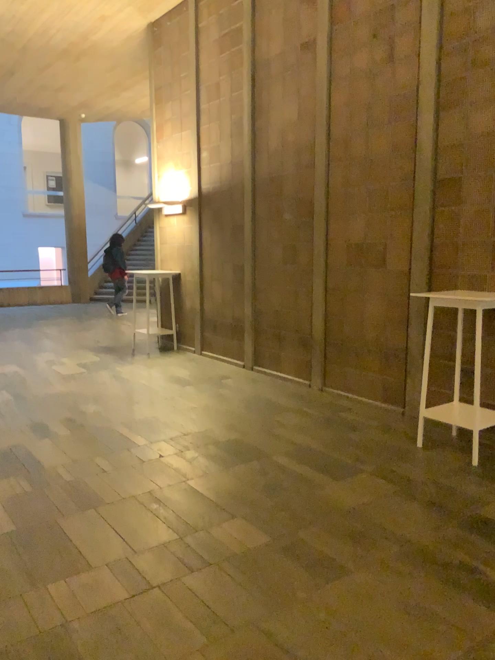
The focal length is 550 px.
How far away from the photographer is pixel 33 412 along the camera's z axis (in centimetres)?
492

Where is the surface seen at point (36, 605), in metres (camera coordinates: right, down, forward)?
(-0.89, 1.20, 2.32)

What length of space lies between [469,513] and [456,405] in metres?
1.20

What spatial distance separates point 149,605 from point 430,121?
405 centimetres

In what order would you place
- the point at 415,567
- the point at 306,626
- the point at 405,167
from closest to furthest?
the point at 306,626 → the point at 415,567 → the point at 405,167

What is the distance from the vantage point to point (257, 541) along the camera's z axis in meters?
2.84

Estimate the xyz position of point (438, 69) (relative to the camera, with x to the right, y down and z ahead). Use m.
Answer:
(1.54, -2.03, 4.38)

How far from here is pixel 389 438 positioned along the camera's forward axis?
4.34 meters

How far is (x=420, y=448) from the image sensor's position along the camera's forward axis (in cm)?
409

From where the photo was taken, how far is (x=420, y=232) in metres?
4.62

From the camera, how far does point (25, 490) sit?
3432 mm

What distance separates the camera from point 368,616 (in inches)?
89.2

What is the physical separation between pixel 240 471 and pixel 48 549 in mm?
1355

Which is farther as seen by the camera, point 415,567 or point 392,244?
point 392,244

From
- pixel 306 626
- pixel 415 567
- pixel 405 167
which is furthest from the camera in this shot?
pixel 405 167

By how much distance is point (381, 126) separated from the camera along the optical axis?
16.1ft

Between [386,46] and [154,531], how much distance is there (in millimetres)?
4340

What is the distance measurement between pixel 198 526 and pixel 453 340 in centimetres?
254

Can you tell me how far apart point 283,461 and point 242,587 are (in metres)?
1.47

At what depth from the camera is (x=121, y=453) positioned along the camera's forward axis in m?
4.02

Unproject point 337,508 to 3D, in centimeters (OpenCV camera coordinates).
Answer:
(53, 108, 319)
